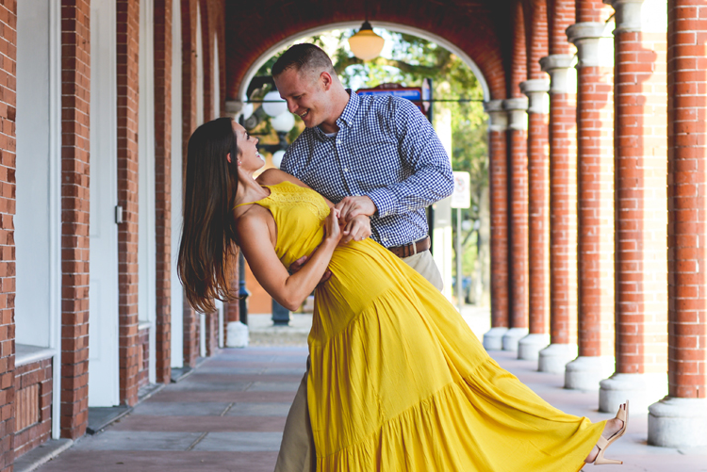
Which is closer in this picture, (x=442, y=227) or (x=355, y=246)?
(x=355, y=246)

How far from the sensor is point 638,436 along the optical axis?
723 cm

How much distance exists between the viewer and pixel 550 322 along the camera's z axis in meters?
12.6

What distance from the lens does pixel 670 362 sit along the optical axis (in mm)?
6614

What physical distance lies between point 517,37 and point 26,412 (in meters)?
10.6

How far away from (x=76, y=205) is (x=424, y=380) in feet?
11.8

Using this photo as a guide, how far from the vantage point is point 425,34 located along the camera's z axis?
16165 mm

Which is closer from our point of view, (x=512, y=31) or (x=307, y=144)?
(x=307, y=144)

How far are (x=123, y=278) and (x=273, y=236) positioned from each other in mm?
4621

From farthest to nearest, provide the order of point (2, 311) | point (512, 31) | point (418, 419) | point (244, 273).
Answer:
point (244, 273), point (512, 31), point (2, 311), point (418, 419)

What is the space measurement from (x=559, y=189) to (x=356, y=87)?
1262 centimetres

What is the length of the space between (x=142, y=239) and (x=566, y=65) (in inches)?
197

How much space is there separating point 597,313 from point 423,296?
6326 mm

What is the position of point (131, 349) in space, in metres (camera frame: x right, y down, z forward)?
(-1.77, 0.91, 8.40)

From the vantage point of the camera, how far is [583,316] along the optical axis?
1006cm

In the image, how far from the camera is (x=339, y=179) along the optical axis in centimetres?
437

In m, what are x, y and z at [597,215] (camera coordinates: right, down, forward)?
(2.31, -0.20, 9.79)

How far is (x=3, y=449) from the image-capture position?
5425mm

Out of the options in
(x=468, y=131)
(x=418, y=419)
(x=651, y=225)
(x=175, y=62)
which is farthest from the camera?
(x=468, y=131)

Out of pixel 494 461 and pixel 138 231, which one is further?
pixel 138 231

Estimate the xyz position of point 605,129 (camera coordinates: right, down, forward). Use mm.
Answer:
(2396, -1013, 9813)

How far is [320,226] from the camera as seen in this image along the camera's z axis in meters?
3.93

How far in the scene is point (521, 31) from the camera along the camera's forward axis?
14736mm
